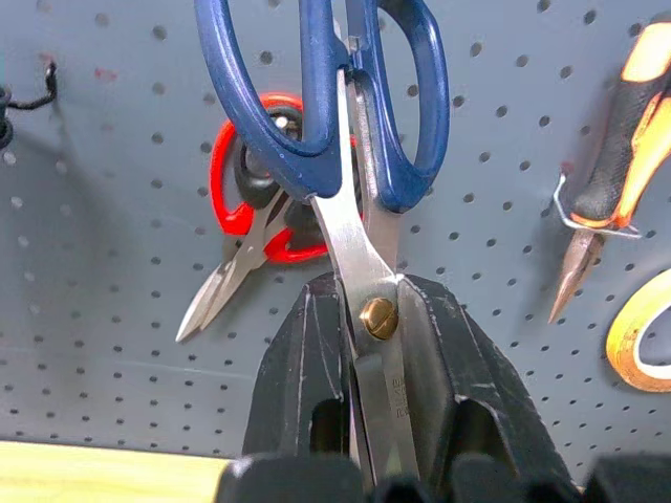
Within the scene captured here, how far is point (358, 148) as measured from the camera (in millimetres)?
108

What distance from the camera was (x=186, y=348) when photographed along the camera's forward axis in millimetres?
276

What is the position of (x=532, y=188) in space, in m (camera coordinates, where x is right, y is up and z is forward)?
(0.108, 0.036, 0.226)

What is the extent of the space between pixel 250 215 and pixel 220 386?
0.474ft

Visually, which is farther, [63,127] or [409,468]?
[63,127]

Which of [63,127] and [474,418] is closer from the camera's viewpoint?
[474,418]

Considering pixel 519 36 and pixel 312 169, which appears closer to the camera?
pixel 312 169

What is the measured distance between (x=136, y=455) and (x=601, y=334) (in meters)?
0.360

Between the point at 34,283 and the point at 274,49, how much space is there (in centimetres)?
20.0

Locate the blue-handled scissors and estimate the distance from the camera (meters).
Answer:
(347, 157), 0.100 meters

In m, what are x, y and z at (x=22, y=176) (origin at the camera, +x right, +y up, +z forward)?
(-0.164, 0.040, 0.214)

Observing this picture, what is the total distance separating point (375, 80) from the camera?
10.9 centimetres

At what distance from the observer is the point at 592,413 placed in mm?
323

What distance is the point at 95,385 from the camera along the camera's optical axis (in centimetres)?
29.2

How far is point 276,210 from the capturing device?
0.699 ft

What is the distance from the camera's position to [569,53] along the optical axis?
194 millimetres

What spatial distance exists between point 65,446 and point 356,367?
1.125ft

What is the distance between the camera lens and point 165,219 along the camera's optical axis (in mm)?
228
